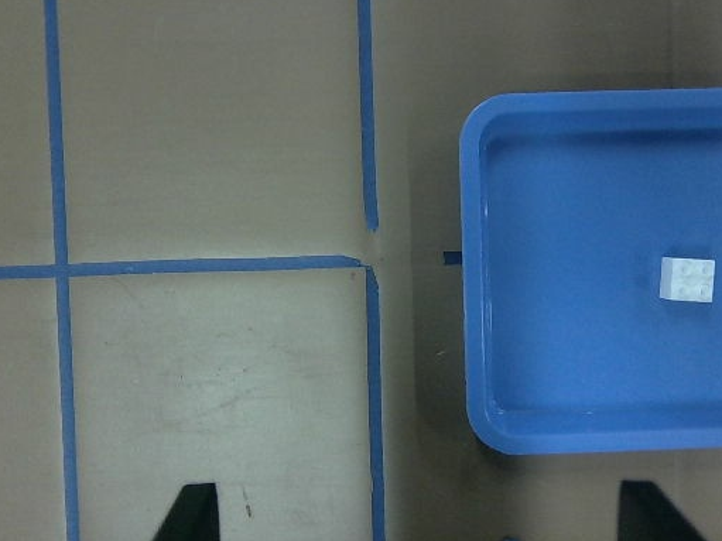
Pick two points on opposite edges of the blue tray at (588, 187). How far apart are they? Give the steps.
Physical span: about 26.2 cm
Endpoints: (639, 92), (647, 448)
Apparent span = sqrt((647 - 639)^2 + (448 - 92)^2) = 356 px
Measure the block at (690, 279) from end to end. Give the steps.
Physical span: about 3.6 cm
Endpoints: (662, 278), (712, 281)
Apparent span = sqrt((712 - 662)^2 + (281 - 278)^2) = 50 px
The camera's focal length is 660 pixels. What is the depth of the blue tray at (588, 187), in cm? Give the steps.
Distance = focal length * physical span / apparent span = 660 * 26.2 / 356 = 48.6 cm
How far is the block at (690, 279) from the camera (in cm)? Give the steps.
Distance = focal length * physical span / apparent span = 660 * 3.6 / 50 = 47.5 cm
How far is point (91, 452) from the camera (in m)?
0.51
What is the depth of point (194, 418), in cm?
51.4
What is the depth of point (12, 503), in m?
0.52
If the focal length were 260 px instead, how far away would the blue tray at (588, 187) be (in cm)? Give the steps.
Distance = focal length * physical span / apparent span = 260 * 26.2 / 356 = 19.1 cm
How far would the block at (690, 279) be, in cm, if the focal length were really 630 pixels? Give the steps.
Distance = focal length * physical span / apparent span = 630 * 3.6 / 50 = 45.4 cm
